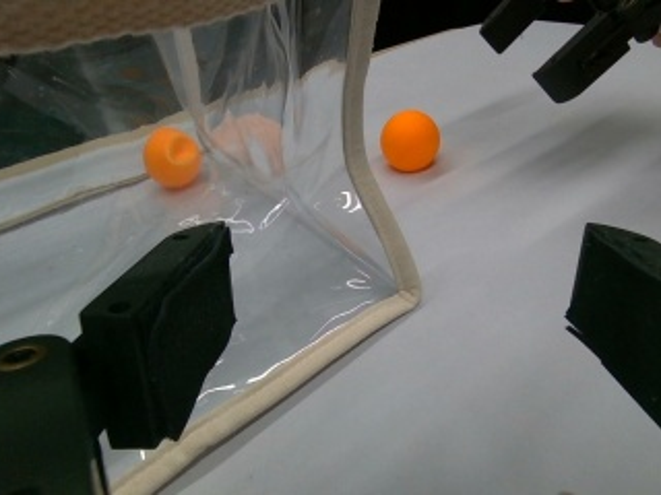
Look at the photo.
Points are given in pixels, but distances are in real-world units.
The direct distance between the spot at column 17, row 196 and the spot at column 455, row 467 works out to fourteen inches.
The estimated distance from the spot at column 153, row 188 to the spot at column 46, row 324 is five inches.
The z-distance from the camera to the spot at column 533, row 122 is fourteen inches.
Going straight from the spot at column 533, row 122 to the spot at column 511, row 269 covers eight inches.
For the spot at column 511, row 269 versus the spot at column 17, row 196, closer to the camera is the spot at column 511, row 269.
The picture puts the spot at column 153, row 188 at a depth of thirteen inches.
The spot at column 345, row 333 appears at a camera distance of seven inches.
